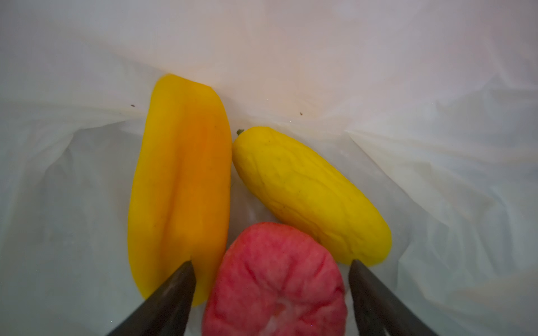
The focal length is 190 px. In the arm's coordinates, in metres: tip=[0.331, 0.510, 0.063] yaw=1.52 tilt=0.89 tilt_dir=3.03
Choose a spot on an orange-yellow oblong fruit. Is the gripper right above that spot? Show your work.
Orange-yellow oblong fruit: pixel (180, 186)
Spot straight below the gripper: (268, 271)
Gap right in the image ≈ -0.046 m
Gap up in the image ≈ 0.039 m
Image right, in the arm's axes = (cos(yaw), sin(yaw)) = (cos(1.52), sin(1.52)) = (0.051, 0.999)
Image up, in the arm's axes = (-sin(yaw), cos(yaw)) = (-0.999, 0.051)
Move = gap right × image right + gap up × image up = -0.046 × (0.051, 0.999) + 0.039 × (-0.999, 0.051) = (-0.041, -0.044) m
Goal = tip + move = (0.331, 0.510) + (-0.041, -0.044) = (0.290, 0.466) m
Length of the move = √((-0.041)² + (-0.044)²) = 0.060 m
Lined up (within 0.02 m)? 0.060 ≥ 0.02, so no
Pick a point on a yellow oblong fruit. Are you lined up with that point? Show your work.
Yellow oblong fruit: pixel (309, 195)
Spot straight below the gripper: (268, 271)
Gap right in the image ≈ 0.025 m
Gap up in the image ≈ 0.038 m
Image right, in the arm's axes = (cos(yaw), sin(yaw)) = (cos(1.52), sin(1.52)) = (0.051, 0.999)
Image up, in the arm's axes = (-sin(yaw), cos(yaw)) = (-0.999, 0.051)
Move = gap right × image right + gap up × image up = 0.025 × (0.051, 0.999) + 0.038 × (-0.999, 0.051) = (-0.037, 0.027) m
Goal = tip + move = (0.331, 0.510) + (-0.037, 0.027) = (0.294, 0.537) m
Length of the move = √((-0.037)² + 0.027²) = 0.046 m
Lined up (within 0.02 m)? 0.046 ≥ 0.02, so no
